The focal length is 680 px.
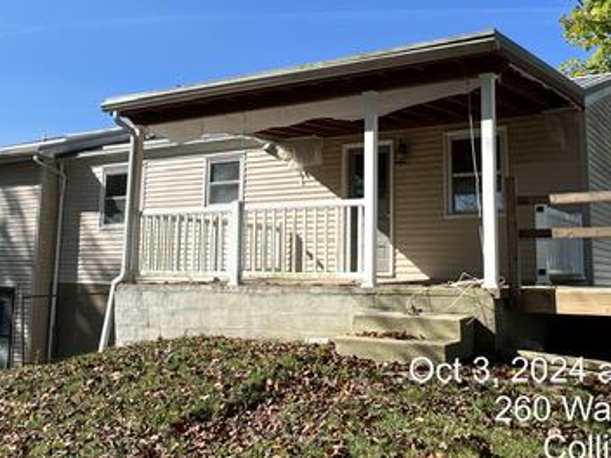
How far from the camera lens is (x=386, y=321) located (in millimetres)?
7700

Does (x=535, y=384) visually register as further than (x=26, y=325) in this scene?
No

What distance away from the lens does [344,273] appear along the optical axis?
29.0 ft

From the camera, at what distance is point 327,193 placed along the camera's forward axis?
1203 cm

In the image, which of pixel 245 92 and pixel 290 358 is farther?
pixel 245 92

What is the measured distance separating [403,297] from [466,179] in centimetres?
331

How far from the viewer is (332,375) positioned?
6797 millimetres

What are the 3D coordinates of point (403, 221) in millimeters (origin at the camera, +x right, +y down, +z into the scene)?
(1586, -140, 11069)

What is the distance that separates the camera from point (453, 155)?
10685mm

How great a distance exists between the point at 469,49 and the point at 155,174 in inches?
370

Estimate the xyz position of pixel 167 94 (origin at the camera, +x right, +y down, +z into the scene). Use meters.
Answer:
(-2.01, -1.96, 9.82)

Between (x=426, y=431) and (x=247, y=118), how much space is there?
586 cm

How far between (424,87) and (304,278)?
10.2 feet

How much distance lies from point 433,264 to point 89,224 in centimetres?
887

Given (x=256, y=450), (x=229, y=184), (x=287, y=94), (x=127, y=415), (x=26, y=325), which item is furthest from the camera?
(x=26, y=325)

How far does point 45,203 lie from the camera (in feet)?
54.0

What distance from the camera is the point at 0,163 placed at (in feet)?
56.3

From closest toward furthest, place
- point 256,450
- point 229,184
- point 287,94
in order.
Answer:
1. point 256,450
2. point 287,94
3. point 229,184

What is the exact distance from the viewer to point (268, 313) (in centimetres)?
890

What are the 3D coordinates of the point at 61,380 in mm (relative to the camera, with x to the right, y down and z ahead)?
(-2847, 1756, 8176)

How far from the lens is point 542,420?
17.4ft

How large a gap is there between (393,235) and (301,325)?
3.16 m

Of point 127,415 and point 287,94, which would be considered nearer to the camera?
point 127,415
